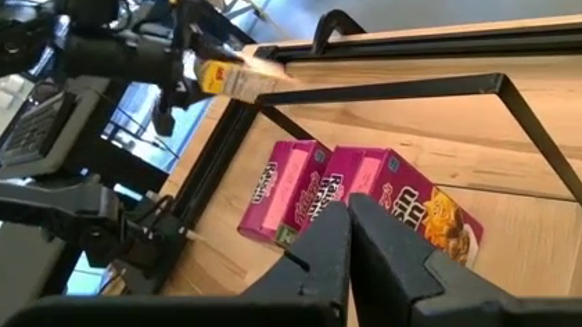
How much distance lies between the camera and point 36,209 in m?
0.585

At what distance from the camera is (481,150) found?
400 mm

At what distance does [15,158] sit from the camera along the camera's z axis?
1148 millimetres

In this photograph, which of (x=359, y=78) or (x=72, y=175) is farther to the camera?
(x=72, y=175)

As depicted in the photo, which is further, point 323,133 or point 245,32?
point 245,32

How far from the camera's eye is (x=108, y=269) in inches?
32.38

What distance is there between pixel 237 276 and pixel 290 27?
260.0 cm

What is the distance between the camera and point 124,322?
3.7 cm

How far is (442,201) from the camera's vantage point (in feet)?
0.905

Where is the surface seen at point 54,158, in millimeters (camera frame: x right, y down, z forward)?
(-499, -12, 962)

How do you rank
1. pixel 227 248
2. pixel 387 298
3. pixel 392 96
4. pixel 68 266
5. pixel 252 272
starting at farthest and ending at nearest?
pixel 68 266 → pixel 227 248 → pixel 252 272 → pixel 392 96 → pixel 387 298

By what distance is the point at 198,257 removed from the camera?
2.136ft

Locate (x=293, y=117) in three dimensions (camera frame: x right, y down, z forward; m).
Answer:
(0.004, -0.068, 0.651)

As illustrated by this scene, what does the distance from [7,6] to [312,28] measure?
2366 millimetres

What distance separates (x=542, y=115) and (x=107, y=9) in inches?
17.40

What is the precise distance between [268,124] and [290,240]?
1.373 feet

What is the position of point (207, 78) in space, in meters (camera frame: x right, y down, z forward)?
(-0.106, -0.109, 0.568)

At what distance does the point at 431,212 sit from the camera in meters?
0.270

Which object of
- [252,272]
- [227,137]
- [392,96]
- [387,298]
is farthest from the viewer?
[227,137]

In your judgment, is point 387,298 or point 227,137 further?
point 227,137

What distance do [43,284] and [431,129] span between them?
81.2 centimetres

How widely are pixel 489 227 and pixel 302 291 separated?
28.9 centimetres

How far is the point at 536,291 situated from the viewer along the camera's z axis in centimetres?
27.4
